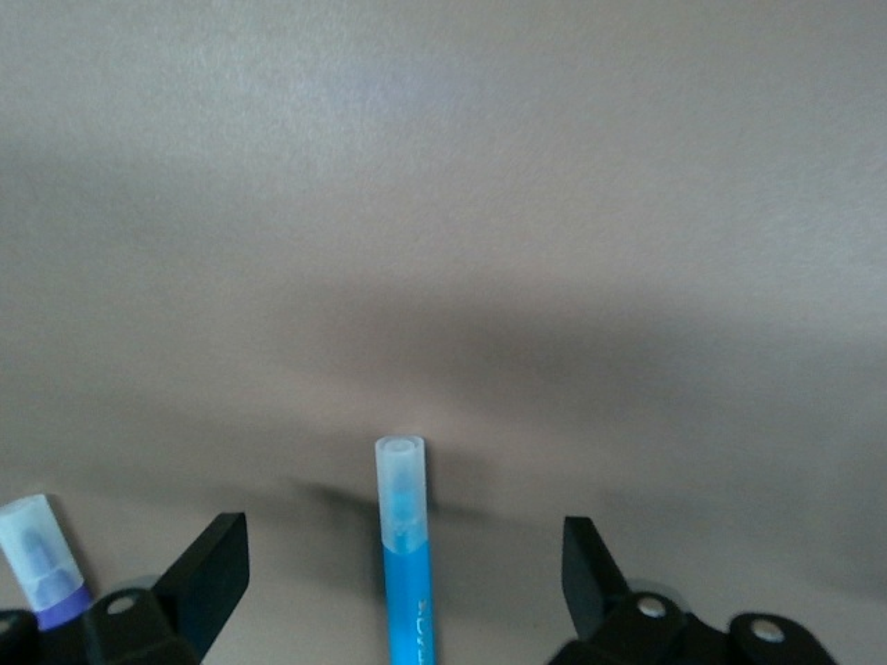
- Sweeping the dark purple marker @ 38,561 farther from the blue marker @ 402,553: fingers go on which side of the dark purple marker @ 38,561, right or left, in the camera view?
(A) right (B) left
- A
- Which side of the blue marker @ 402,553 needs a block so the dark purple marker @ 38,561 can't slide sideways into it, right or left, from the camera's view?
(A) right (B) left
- B
